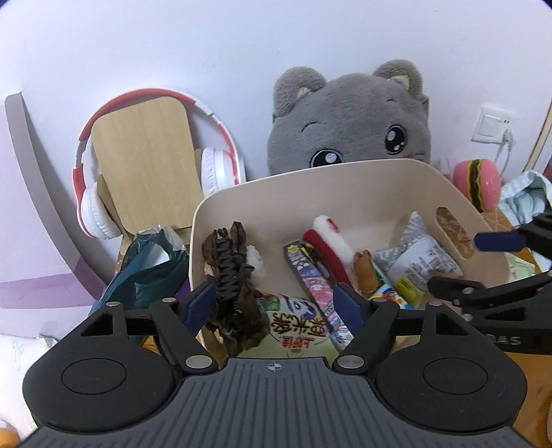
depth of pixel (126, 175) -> ~30.5 cm
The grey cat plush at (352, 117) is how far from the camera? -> ~28.8 cm
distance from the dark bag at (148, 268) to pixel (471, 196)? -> ~49.2 cm
